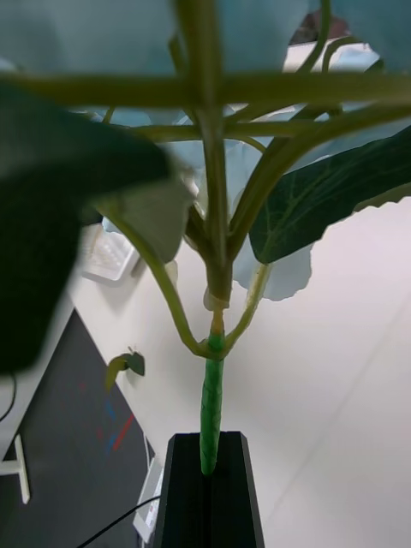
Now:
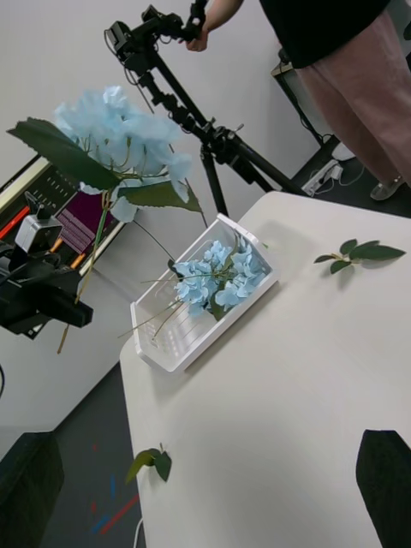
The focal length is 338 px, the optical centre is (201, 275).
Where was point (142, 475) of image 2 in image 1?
[121, 379]
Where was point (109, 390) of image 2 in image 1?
[76, 334]
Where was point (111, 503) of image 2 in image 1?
[114, 423]
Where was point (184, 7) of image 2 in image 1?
out of view
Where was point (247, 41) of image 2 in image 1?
out of view
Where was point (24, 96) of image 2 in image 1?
out of view
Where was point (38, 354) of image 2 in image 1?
out of view
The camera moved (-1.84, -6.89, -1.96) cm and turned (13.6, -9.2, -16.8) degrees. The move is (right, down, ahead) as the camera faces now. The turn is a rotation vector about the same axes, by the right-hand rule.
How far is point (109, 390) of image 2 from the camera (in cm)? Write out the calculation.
Same point in image 1: (76, 334)
Lens distortion: small
Without the rotation = (76, 334) rotated by (-13.6, 9.2, 16.8) degrees = (106, 383)
Disparity in y = 383 − 390 = -7 px, too small to triangulate
Depth ≈ 263.7 cm
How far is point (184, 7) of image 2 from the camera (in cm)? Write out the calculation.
Same point in image 1: out of view, so can't triangulate
Depth ≈ 202.7 cm
